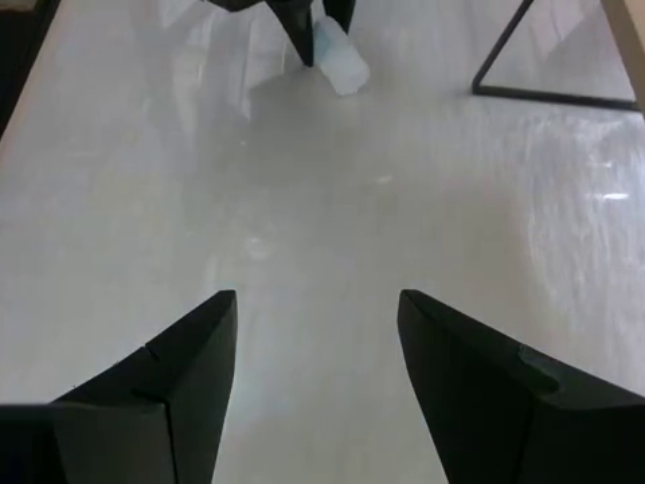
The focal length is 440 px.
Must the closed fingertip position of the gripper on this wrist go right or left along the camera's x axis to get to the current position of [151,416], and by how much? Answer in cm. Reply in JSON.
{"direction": "left", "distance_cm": 2.3}

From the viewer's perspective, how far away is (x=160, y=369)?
65 mm

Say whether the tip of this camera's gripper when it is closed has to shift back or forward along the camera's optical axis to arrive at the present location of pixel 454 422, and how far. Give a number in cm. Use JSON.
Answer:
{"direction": "back", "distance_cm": 2.3}

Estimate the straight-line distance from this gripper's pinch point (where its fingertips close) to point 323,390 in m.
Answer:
0.177

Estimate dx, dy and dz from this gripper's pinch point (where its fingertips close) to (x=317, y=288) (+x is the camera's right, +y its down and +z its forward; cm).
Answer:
(-0.5, 1.3, 19.0)

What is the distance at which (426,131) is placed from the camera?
0.372m

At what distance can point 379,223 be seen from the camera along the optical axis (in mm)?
328

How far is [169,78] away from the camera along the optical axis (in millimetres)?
359

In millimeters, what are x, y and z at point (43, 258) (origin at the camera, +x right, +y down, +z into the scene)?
(-188, 11, 279)

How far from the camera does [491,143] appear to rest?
0.376 m

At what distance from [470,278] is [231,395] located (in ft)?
0.599

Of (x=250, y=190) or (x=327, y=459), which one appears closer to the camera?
(x=327, y=459)

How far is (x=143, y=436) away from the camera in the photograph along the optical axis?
0.050 meters

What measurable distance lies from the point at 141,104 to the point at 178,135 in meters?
0.044

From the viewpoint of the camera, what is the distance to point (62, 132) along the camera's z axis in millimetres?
321

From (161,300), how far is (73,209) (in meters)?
0.096

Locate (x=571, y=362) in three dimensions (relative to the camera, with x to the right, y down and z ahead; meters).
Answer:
(0.165, 0.080, 0.303)

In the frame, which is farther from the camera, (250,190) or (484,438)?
(250,190)

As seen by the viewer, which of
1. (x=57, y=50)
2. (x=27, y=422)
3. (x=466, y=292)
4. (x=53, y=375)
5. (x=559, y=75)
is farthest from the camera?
(x=559, y=75)

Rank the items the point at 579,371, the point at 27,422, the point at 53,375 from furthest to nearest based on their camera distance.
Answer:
the point at 53,375 → the point at 579,371 → the point at 27,422

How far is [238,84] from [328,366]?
24.3cm

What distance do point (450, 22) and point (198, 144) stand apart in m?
0.281

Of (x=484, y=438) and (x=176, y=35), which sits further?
(x=176, y=35)

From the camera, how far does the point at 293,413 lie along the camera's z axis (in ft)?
0.863

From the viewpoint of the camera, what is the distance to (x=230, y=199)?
0.319 m

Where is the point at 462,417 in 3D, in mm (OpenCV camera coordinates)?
(26, 33, 84)

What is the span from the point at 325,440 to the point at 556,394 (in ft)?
0.722
